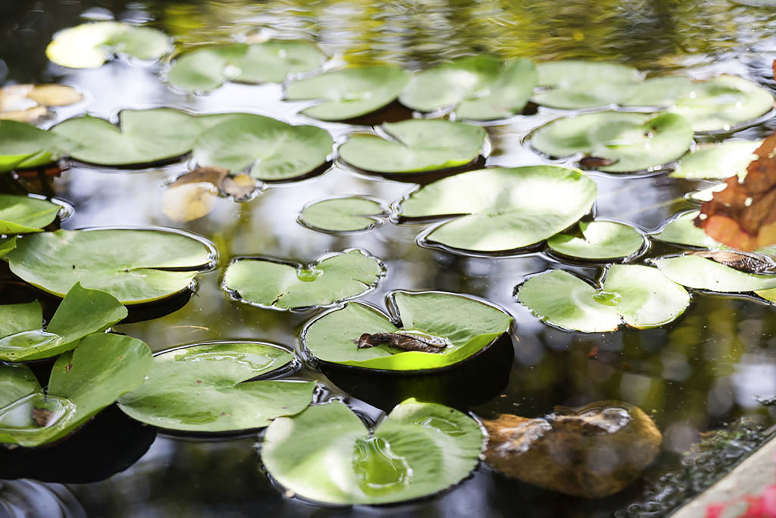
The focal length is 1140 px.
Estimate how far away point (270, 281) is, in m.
0.878
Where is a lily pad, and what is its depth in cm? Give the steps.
Location: (372, 457)
Edge pixels: (262, 458), (480, 447)
Span in the image = sqrt((480 - 262)^2 + (458 - 447)^2) = 218 px
True span ≈ 13.5 cm
Distance = focal length * true span / span in the image = 1140 * 13.5 / 218 = 70.6 cm
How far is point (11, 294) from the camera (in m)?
0.875
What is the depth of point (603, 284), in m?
0.866
